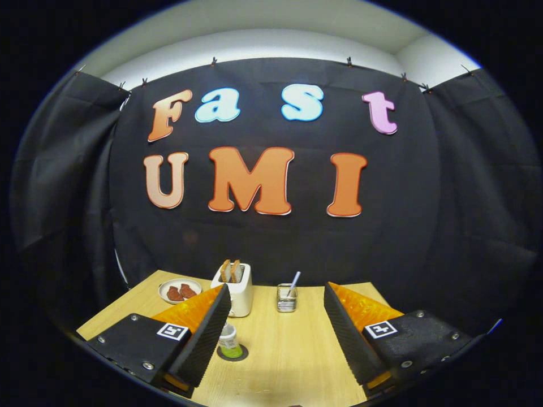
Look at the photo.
point [344, 86]–point [202, 197] distance (millimeters): 849
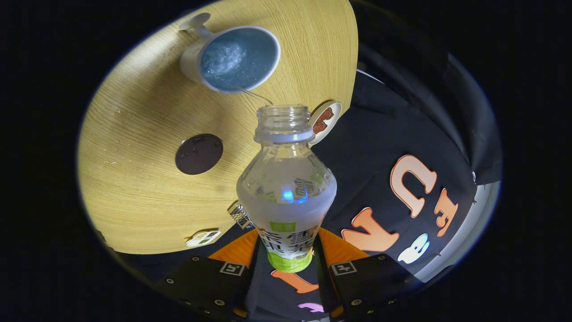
point [281, 150]–point [290, 119] distance (millimeters): 18
